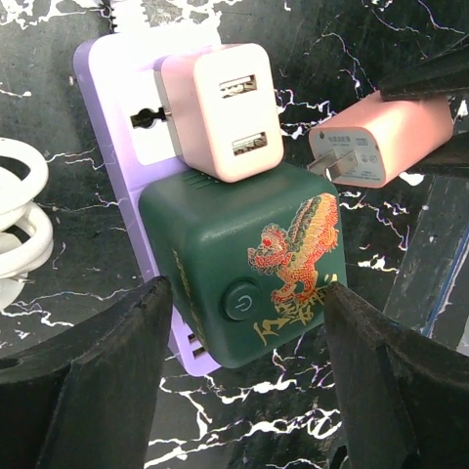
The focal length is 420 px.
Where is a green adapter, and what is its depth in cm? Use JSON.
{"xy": [246, 236], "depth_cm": 12.6}
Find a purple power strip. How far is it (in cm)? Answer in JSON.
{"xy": [114, 59], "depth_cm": 14.9}
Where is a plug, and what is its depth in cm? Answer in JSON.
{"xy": [382, 134], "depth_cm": 15.7}
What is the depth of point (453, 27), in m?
0.267
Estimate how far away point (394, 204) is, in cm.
29.0
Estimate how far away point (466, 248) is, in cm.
35.0
